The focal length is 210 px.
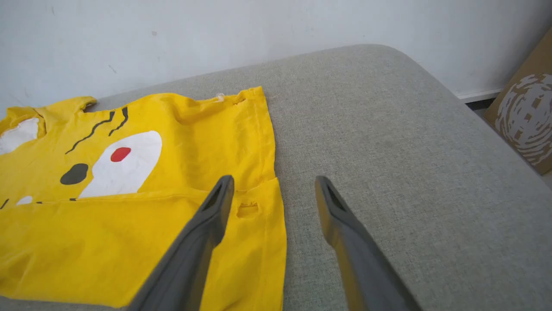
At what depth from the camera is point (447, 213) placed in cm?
17.2

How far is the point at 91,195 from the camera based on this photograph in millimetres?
211

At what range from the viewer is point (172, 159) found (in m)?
0.21

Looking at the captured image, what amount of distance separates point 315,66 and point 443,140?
204 mm

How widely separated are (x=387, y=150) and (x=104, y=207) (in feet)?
0.91

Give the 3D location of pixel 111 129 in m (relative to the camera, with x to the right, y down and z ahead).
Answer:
(-0.216, -0.034, 0.276)

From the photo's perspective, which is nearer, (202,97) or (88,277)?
(88,277)

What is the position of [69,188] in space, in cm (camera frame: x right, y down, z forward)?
(-22.4, 3.6, 22.3)

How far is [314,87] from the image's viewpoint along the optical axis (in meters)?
0.29

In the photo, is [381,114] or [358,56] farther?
[358,56]

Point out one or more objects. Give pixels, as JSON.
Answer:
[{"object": "brown cardboard box", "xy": [524, 116]}]

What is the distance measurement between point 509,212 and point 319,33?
1.414 ft

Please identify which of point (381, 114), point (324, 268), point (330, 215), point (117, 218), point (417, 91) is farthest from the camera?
point (417, 91)

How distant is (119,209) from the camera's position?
0.19 metres

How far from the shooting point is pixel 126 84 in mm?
488

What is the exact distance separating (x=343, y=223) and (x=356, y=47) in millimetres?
391

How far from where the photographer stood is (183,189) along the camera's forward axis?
186 millimetres

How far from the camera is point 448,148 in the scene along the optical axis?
0.696 feet
